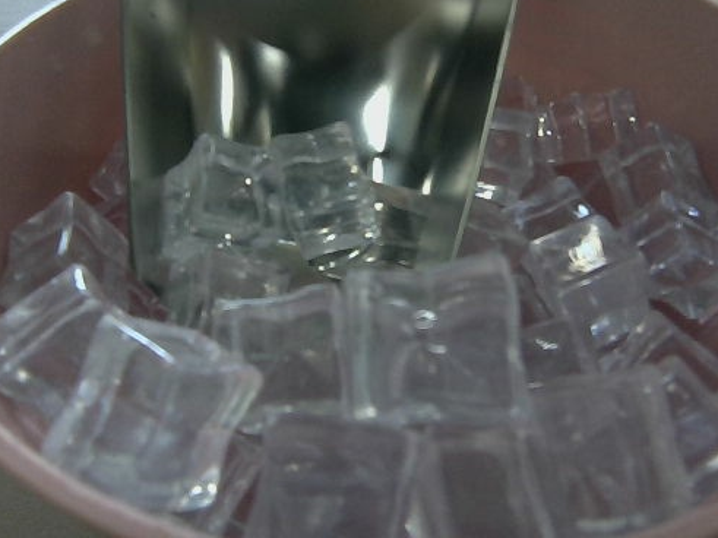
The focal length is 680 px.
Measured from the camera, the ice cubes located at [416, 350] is 4.9 inches away.
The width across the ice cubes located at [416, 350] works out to 1.3 inches.
